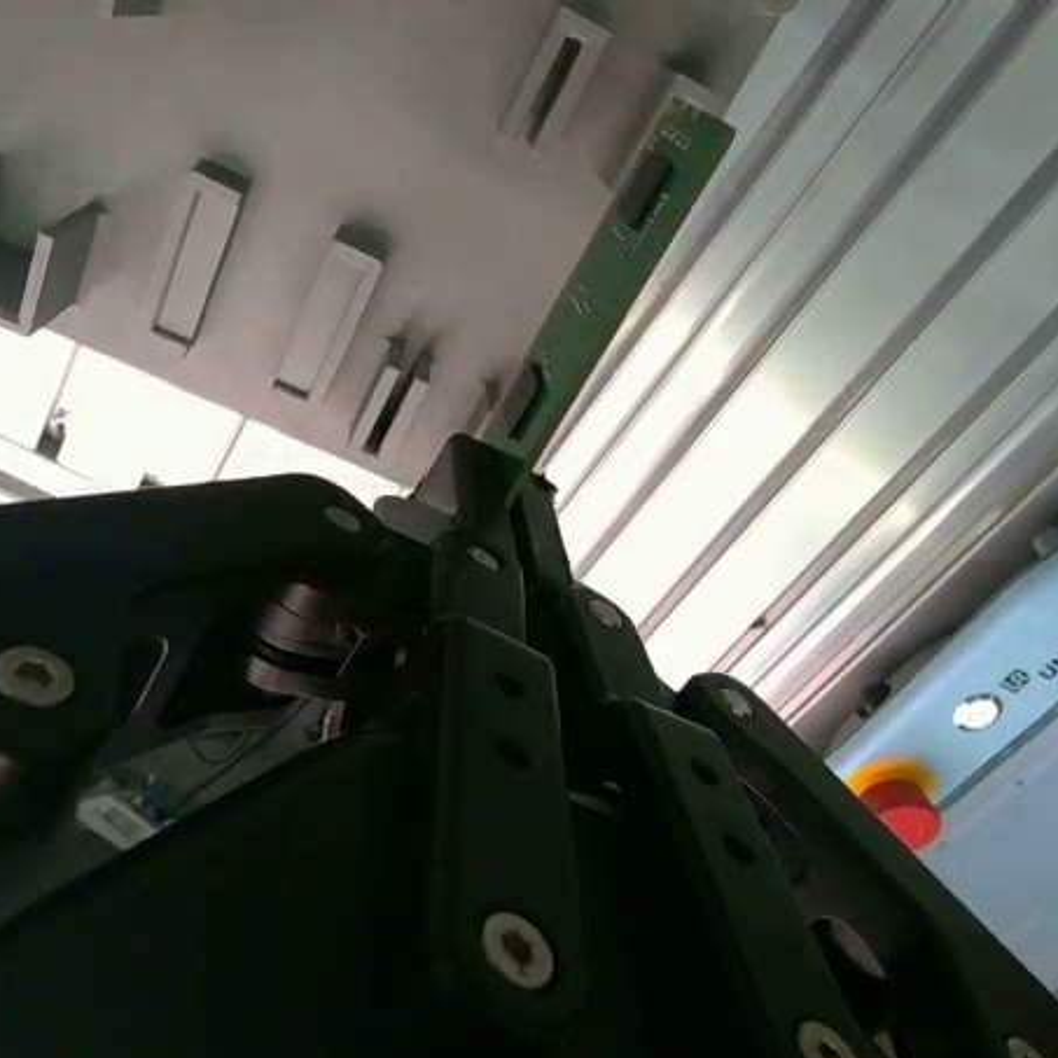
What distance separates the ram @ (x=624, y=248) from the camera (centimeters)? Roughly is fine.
Around 16 cm
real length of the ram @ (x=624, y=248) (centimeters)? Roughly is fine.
Around 6 cm
